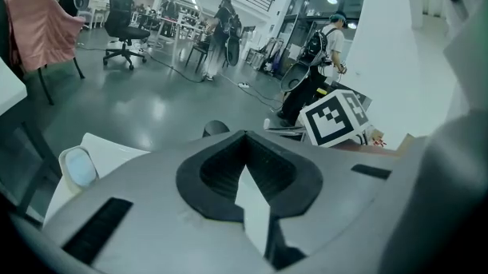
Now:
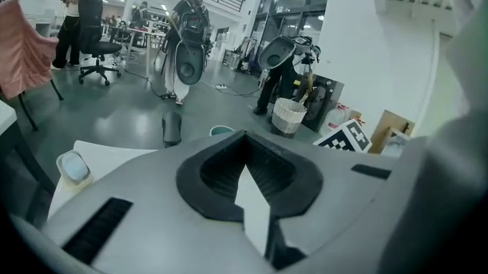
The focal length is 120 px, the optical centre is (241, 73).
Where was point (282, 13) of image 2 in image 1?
[312, 17]
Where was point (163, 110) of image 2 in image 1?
[184, 101]
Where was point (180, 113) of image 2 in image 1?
[200, 107]
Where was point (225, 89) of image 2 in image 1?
[247, 88]
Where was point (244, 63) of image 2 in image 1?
[267, 64]
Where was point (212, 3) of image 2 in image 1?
[241, 0]
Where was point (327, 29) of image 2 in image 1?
[359, 39]
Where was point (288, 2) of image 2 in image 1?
[319, 6]
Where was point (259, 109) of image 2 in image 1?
[283, 113]
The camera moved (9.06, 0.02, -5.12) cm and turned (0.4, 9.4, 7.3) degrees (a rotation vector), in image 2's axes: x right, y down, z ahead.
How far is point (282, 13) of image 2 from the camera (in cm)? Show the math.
Same point in image 1: (312, 17)
Lens distortion: too large to triangulate
Estimated depth ≈ 387.9 cm
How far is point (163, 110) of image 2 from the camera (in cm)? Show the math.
Same point in image 1: (184, 101)
Lens distortion: too large to triangulate
Estimated depth ≈ 116.3 cm
